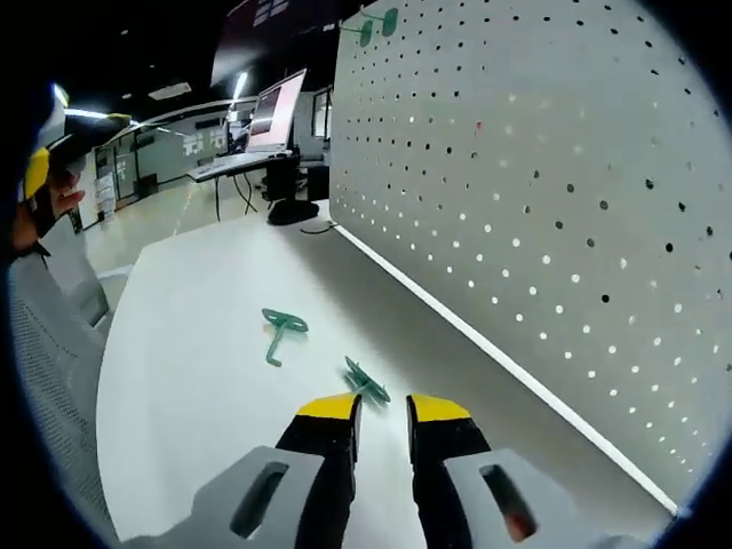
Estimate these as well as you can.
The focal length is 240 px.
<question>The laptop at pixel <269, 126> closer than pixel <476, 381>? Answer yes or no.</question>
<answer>No.</answer>
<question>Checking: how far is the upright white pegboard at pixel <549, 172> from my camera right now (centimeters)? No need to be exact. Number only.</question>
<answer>11</answer>
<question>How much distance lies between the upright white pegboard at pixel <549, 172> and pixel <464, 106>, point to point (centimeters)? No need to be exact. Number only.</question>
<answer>8</answer>
